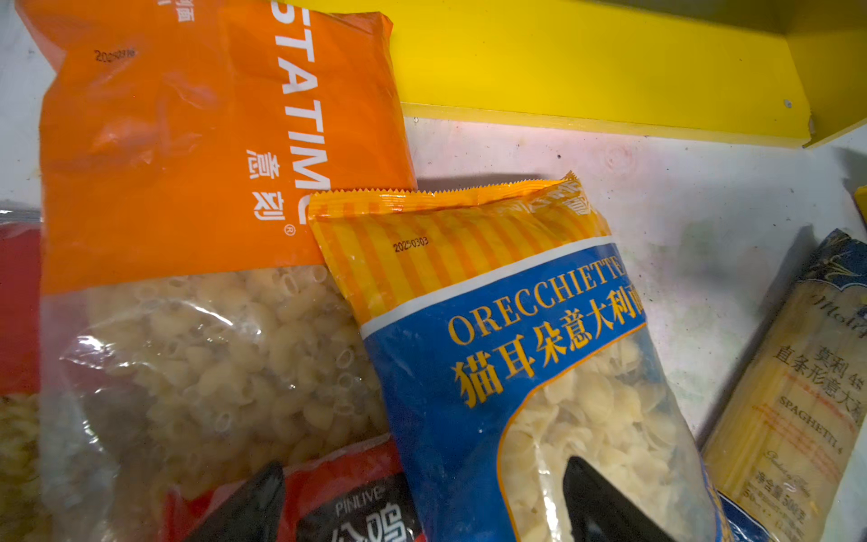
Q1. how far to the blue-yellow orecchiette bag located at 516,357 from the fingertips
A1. 56 millimetres

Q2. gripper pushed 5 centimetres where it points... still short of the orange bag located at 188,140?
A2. yes

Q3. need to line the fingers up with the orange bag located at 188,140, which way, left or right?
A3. left

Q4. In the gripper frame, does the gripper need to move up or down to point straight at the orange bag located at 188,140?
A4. up

